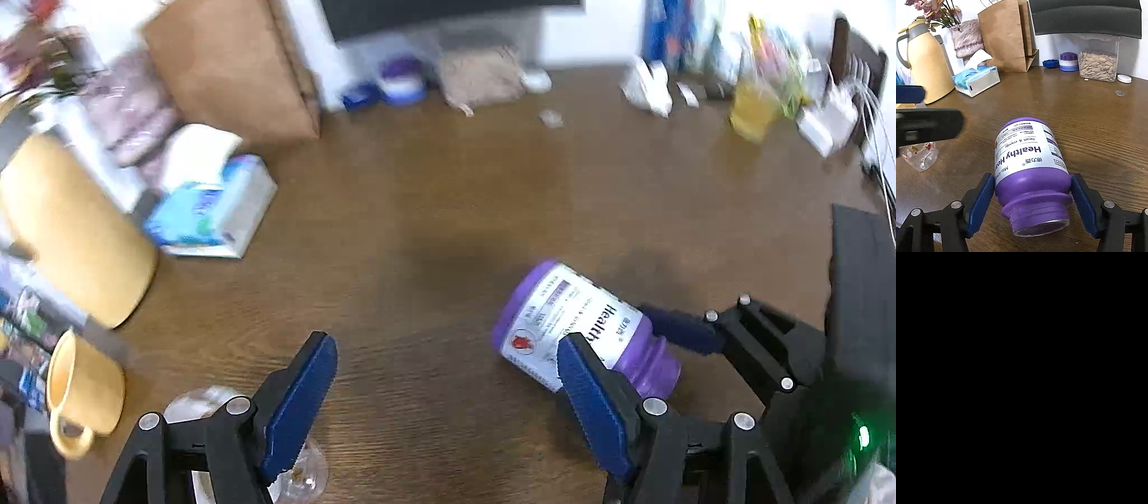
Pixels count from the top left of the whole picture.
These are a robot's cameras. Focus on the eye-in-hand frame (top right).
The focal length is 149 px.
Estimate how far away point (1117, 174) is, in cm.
14.7
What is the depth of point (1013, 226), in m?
0.085
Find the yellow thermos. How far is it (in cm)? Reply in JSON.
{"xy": [926, 64], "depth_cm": 34.5}
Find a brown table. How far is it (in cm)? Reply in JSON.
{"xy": [1119, 153], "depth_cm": 16.7}
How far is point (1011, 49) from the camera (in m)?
0.421
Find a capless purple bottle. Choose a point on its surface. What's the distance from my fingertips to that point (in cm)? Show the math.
Where the fingertips would meet: pixel (1034, 177), depth ≈ 12.9 cm
Capless purple bottle: pixel (1027, 155), depth ≈ 10.6 cm
Forward = object depth - fingertip depth = 10.6 - 12.9 = -2.3 cm
Right of the fingertips ≈ -0.5 cm
Down from the fingertips ≈ -2.2 cm
Distance = √(forward² + right² + down²) = √((-2.3)² + (-0.5)² + (-2.2)²) = 3.2 cm
